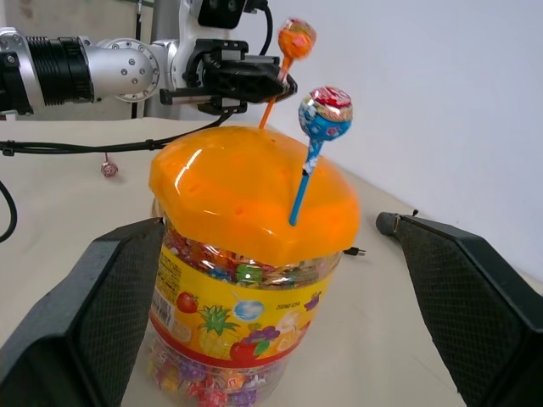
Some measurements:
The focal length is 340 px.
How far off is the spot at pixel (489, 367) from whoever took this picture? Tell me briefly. It's about 6.2 centimetres away.
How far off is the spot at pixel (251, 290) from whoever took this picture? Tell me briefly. It's about 17.4 centimetres away.
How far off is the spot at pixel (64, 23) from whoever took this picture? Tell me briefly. It's about 88.5 centimetres away.
